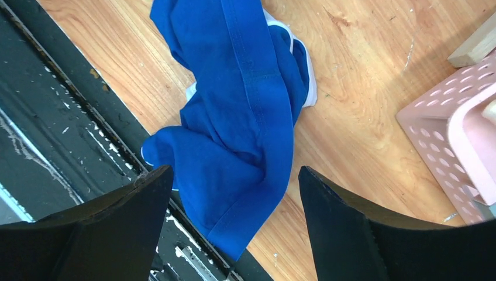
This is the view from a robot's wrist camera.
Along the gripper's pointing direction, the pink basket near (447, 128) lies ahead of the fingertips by 0.9in.
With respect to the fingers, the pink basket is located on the right.
